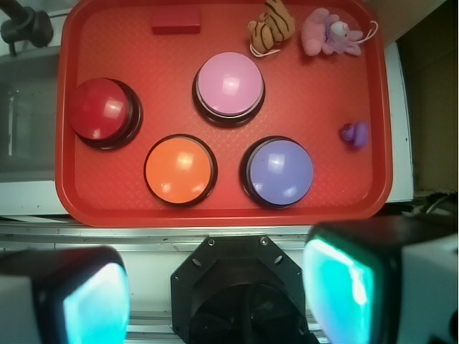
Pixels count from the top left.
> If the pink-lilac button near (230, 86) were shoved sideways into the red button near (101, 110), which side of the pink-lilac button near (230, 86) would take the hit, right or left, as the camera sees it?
left
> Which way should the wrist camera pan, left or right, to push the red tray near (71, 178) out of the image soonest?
right
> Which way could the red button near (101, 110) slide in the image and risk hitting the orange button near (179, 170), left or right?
right
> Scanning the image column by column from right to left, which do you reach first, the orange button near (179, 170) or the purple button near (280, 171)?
the purple button
